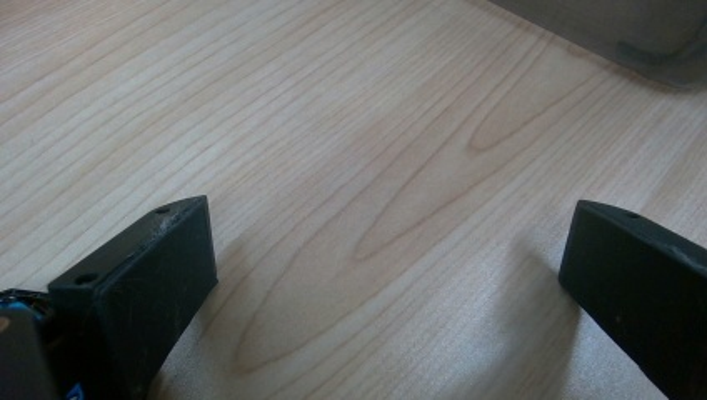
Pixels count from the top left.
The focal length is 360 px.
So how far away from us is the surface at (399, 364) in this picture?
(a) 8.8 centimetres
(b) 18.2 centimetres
(a) 8.8 centimetres
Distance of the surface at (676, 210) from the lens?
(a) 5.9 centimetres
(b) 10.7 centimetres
(b) 10.7 centimetres
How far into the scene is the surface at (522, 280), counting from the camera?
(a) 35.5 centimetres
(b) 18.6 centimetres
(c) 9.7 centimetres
(c) 9.7 centimetres
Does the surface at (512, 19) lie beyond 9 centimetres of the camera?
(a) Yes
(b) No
(a) Yes
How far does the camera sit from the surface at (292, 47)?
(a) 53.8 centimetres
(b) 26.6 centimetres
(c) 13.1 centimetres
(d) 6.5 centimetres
(c) 13.1 centimetres
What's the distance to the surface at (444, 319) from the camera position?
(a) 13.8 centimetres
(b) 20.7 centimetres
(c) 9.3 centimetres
(c) 9.3 centimetres
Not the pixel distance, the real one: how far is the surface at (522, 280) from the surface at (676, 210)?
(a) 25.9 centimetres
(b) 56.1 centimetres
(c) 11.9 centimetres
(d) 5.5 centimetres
(d) 5.5 centimetres
